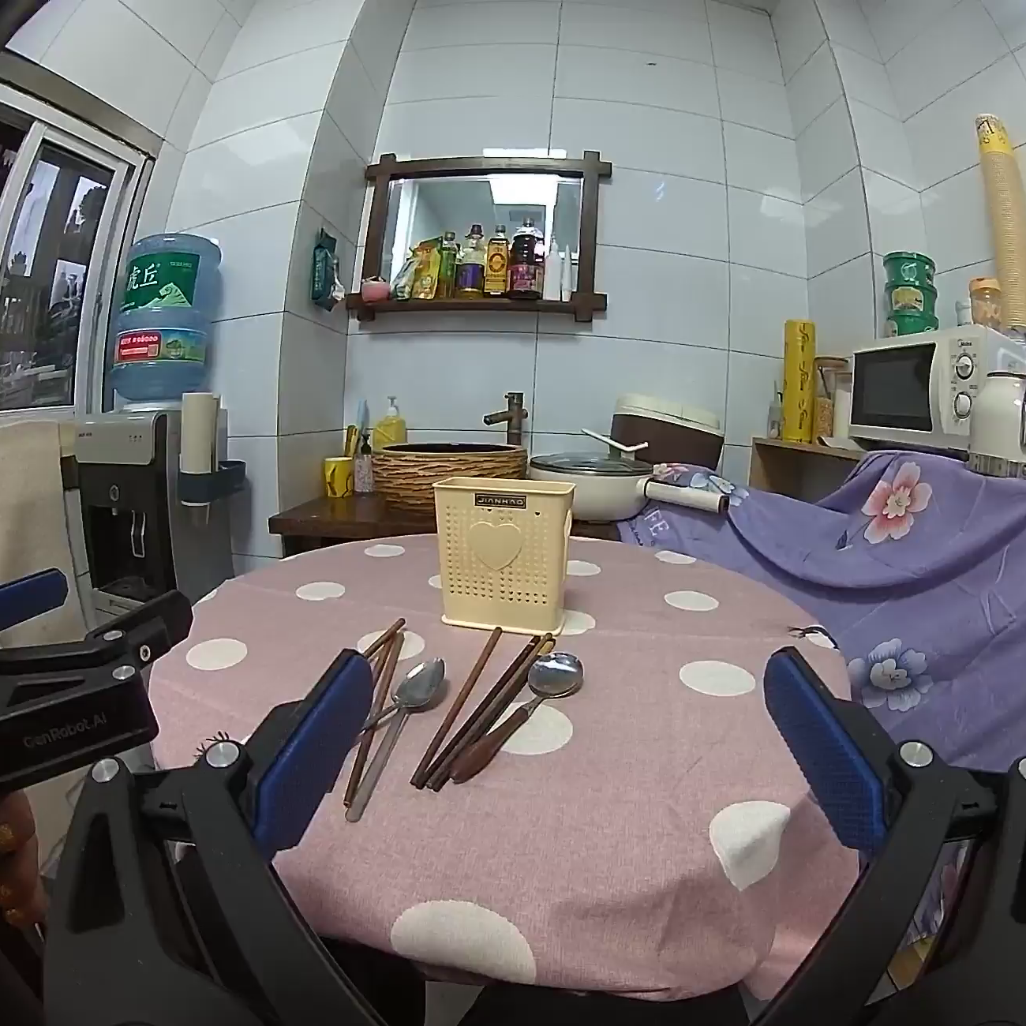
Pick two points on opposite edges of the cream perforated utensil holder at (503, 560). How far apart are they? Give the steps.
Real span ≈ 13.4 cm
Opposite edges: (439, 551), (566, 559)
Span in pixels = √((566 - 439)² + (559 - 551)²) = 127 px
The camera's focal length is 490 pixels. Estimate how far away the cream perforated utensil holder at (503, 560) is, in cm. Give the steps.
Distance from the camera = focal length · real span / span in pixels = 490 · 13.4 / 127 = 51.7 cm
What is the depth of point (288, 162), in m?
0.853
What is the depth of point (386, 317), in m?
1.335
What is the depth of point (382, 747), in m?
0.296
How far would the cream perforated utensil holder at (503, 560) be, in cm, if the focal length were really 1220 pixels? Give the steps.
Distance from the camera = focal length · real span / span in pixels = 1220 · 13.4 / 127 = 128.7 cm
